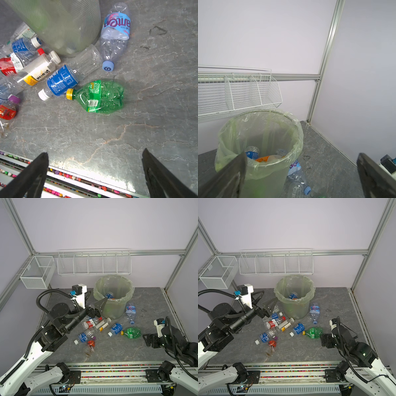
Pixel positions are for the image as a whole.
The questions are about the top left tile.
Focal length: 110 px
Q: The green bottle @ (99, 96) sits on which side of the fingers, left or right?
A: right
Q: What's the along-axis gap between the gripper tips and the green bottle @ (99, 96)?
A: 202 mm
